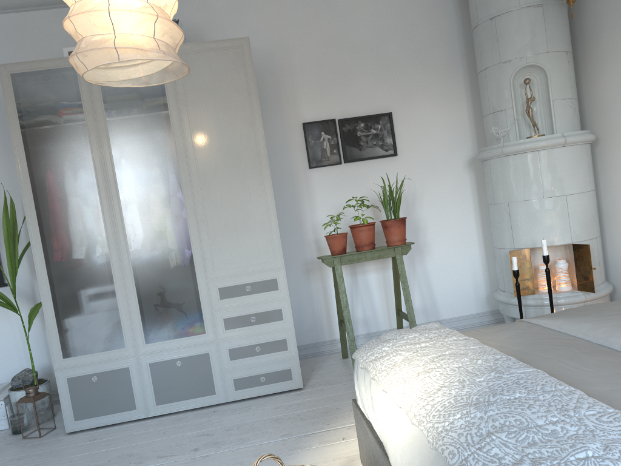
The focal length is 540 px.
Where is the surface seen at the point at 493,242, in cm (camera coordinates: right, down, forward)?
(133, 0, 391)

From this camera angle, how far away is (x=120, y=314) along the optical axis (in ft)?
10.5

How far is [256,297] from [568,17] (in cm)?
297

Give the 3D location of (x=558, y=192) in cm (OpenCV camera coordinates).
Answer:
(160, -33, 348)

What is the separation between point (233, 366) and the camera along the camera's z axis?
3.29 metres

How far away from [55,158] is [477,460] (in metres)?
6.00

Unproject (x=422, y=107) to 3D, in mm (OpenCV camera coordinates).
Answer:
(859, -1038, 4130)

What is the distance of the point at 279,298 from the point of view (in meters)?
3.31

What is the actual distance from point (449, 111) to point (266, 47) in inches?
58.0

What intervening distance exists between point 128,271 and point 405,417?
219cm

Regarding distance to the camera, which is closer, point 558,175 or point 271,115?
point 558,175

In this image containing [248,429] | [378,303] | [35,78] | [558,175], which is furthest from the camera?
[35,78]

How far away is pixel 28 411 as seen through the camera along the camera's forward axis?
3213 mm

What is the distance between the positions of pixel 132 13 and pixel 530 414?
1.41 meters

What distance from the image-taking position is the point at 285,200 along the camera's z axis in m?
4.03

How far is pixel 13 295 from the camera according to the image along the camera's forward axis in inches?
135

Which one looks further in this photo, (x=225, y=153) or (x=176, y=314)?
(x=176, y=314)

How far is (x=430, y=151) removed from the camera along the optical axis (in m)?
4.16

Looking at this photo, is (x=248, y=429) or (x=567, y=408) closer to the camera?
(x=567, y=408)

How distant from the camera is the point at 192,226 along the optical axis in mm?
3221

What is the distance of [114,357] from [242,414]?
84cm

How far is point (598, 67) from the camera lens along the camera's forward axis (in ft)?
11.9

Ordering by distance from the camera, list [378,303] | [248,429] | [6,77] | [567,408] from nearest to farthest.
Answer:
[567,408]
[248,429]
[6,77]
[378,303]
